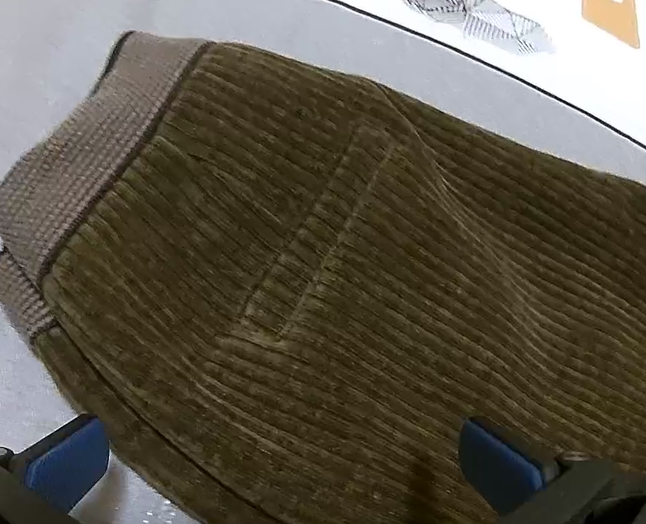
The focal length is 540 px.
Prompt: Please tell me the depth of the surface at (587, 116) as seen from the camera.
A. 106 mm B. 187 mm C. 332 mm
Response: C.

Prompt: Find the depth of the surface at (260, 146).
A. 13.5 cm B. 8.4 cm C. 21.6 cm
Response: C.

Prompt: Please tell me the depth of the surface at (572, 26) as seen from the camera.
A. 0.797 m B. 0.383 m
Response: B.

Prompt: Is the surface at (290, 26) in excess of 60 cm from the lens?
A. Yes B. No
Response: B.

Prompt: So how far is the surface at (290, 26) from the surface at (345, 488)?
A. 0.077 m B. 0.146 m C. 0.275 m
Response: C.

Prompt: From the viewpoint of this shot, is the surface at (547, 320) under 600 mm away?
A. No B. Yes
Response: B.

